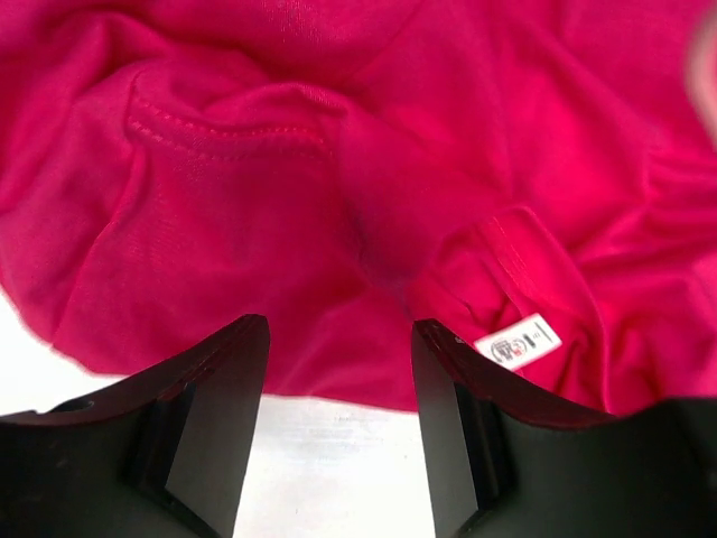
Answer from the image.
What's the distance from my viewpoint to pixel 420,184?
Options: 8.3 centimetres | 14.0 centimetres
14.0 centimetres
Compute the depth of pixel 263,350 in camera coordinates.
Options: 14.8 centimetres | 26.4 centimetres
14.8 centimetres
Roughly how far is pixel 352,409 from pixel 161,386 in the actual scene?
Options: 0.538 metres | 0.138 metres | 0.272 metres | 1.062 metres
0.138 metres
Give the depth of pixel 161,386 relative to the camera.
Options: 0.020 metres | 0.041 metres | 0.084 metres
0.084 metres
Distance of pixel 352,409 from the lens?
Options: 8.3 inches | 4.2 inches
8.3 inches
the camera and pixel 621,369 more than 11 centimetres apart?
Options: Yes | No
Yes
